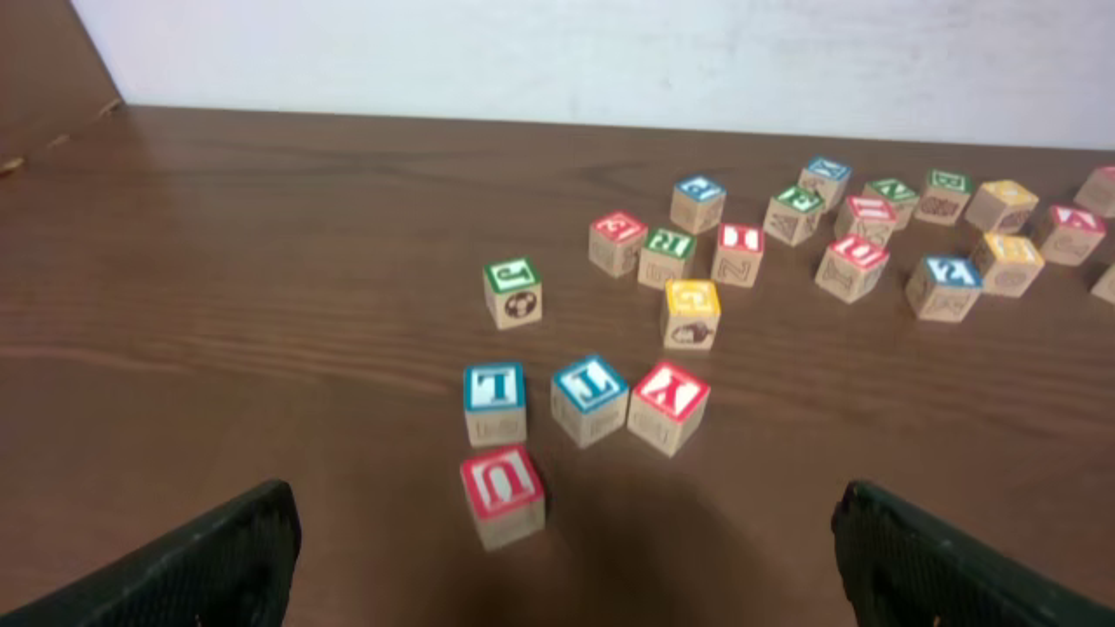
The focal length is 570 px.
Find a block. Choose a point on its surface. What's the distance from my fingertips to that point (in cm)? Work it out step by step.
Where the fingertips would meet: at (555, 514), depth ≈ 9.5 cm
Block: at (671, 392), depth ≈ 28.8 cm
Ahead = object depth - fingertip depth = 28.8 - 9.5 = 19.3 cm
Right of the fingertips ≈ 5.7 cm
Down from the fingertips ≈ 0.6 cm
Straight-line distance = √(ahead² + right² + down²) = √(19.3² + 5.7² + 0.6²) = 20.1 cm
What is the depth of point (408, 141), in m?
0.547
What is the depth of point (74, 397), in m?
0.322
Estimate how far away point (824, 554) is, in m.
0.260
